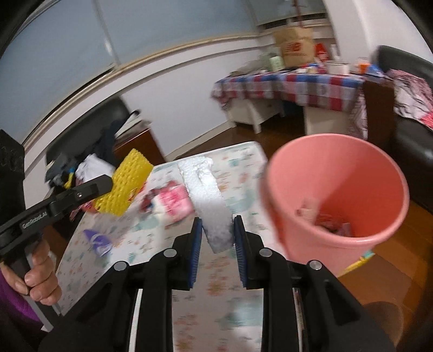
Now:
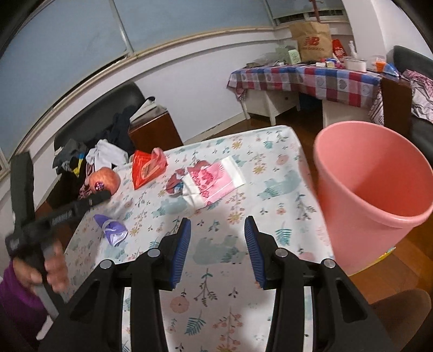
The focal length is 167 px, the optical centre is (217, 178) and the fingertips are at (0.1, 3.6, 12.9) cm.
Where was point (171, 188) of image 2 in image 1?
[145, 207]
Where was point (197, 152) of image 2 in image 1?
[171, 171]
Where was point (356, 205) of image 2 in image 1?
[302, 230]
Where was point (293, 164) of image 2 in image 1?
[253, 182]
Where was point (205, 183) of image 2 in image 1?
[172, 203]
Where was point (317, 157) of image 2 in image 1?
[270, 179]
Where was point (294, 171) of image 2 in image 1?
[253, 189]
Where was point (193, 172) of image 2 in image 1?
[163, 193]
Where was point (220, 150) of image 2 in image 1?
[189, 169]
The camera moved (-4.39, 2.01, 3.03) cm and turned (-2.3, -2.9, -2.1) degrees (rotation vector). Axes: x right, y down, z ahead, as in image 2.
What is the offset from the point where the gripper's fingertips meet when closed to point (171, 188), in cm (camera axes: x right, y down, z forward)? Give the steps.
In image 1: (145, 207)
Lens distortion: too large to triangulate
Depth ~ 25.7 cm
Right of the camera = (x - centre x) * depth / focal length = (171 - 217) * 25.7 / 167 = -7.1 cm
Down from the camera = (y - centre y) * depth / focal length = (188 - 178) * 25.7 / 167 = 1.5 cm
From the fingertips = (right, down, depth) - fingertips = (-7.1, 1.5, 25.7) - (0.1, 3.6, 12.9) = (-7.2, -2.1, 12.8) cm
If I closed now, would that point be between the fingertips? no
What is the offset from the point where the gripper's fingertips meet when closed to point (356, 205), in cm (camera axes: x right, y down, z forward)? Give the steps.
In image 1: (302, 230)
Lens distortion: too large to triangulate
Depth ~ 11.7 cm
Right of the camera ~ 13.4 cm
Down from the camera ~ 2.6 cm
From the fingertips = (right, down, depth) - fingertips = (13.4, 2.6, 11.7) - (0.1, 3.6, 12.9) = (13.3, -1.0, -1.2) cm
If I closed now, would that point be between the fingertips? no
